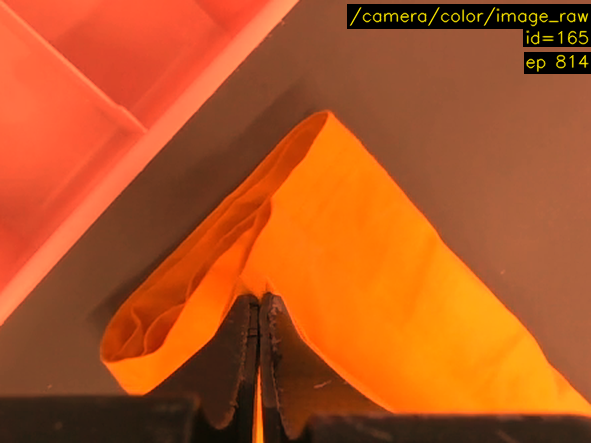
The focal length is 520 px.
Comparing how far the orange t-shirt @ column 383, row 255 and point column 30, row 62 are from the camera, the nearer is point column 30, row 62.
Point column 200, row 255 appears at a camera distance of 9 inches.
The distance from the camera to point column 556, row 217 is 11 inches.
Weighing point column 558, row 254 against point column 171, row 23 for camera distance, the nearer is point column 171, row 23.
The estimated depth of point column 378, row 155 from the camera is 10 inches.
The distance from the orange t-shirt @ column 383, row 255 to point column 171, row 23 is 5 inches.
